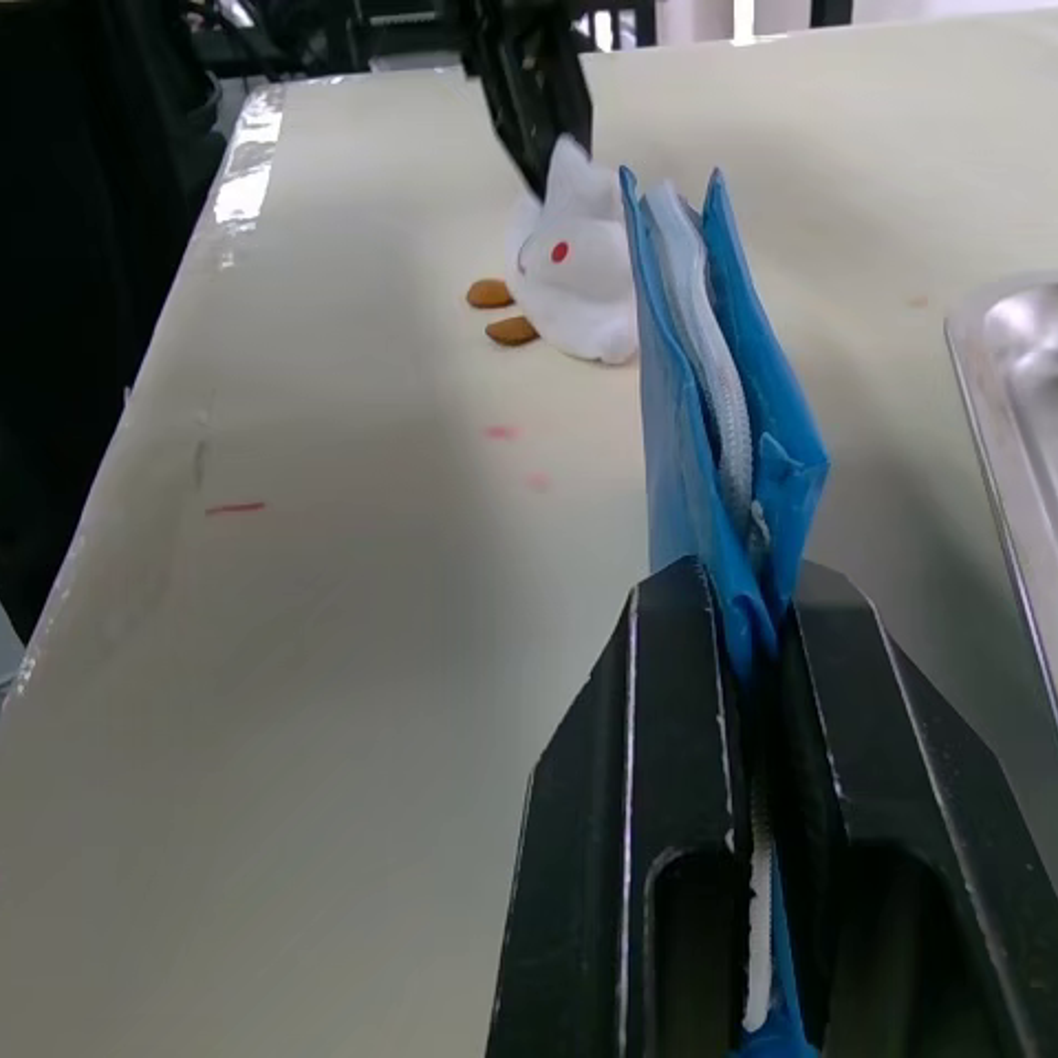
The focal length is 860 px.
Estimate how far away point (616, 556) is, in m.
0.227
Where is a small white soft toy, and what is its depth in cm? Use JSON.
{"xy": [569, 263], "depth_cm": 29.3}
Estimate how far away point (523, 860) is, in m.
0.061
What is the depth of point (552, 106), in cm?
30.3
